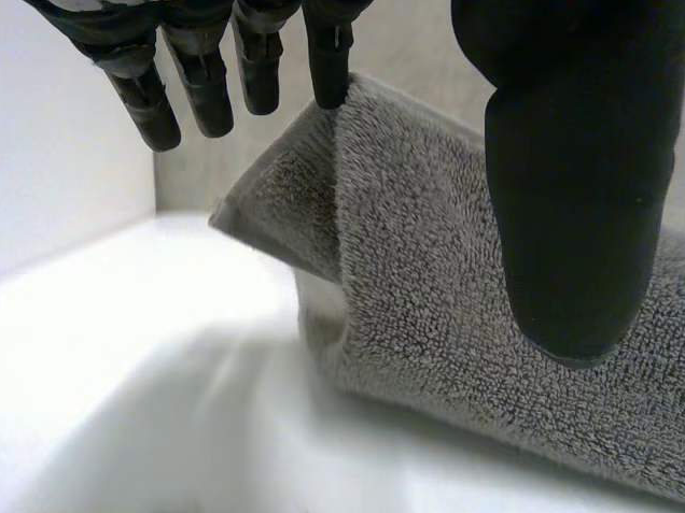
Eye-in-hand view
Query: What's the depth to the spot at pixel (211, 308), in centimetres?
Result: 35.0 cm
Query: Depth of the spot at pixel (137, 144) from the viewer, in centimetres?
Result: 62.8 cm
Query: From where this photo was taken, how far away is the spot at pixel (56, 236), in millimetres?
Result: 471 mm
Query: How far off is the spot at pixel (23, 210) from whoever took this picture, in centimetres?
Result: 42.7 cm
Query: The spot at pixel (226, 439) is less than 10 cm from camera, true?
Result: No
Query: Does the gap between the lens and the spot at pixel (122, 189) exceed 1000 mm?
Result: No
